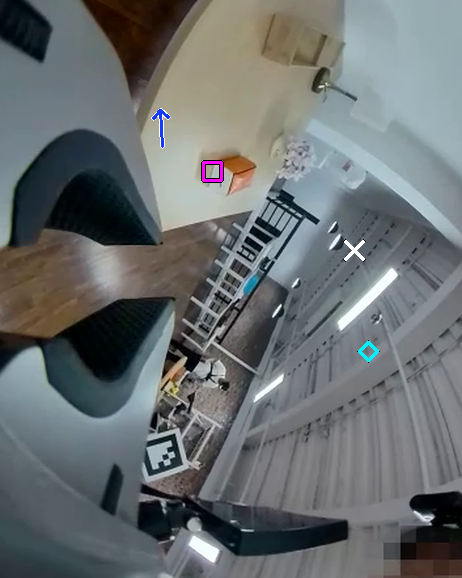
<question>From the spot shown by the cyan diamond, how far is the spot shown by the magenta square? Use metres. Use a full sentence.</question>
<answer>The Euclidean distance from the spot shown by the cyan diamond to the spot shown by the magenta square measures 3.21 m.</answer>
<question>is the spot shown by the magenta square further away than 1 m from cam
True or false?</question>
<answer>false</answer>
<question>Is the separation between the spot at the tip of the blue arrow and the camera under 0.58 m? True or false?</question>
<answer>true</answer>
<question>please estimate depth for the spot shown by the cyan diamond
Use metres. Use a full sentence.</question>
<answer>From the viewpoint of this photo, the spot shown by the cyan diamond is 2.52 m away.</answer>
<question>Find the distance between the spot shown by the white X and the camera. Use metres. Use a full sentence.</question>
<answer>The spot shown by the white X sits 4.12 m from the camera.</answer>
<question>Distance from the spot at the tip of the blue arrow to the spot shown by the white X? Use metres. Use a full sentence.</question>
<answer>A string stretched from the spot shown by the white X to the spot at the tip of the blue arrow would measure 4.98 m.</answer>
